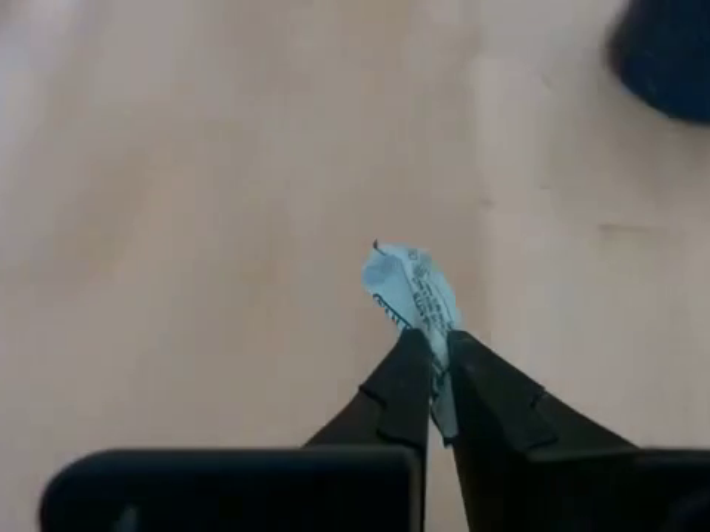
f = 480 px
Which is nearer to the camera, would you say: the spot at pixel (281, 297) or the spot at pixel (694, 142)? spot at pixel (281, 297)
What distance is the spot at pixel (419, 288) from the camera at in centimetres? A rough figure will do. Leave out the unit. 11
Report the depth value at the spot at pixel (624, 86). Report lengths in centimetres. A rough figure will do. Leave out the unit. 22
Between the spot at pixel (212, 383) and the spot at pixel (624, 86), how far is it in centimetres? A rough figure will do. Leave out the unit. 22
is the camera less than 7.2 cm away from the spot at pixel (212, 383)
Answer yes or no. No
Give me the depth of the spot at pixel (494, 432). Report lengths in centimetres. A rough figure will do. Leave out the unit. 7
How far away from the viewer does the spot at pixel (505, 191) sit in centimetres? A rough figure will do. Leave out the unit. 19
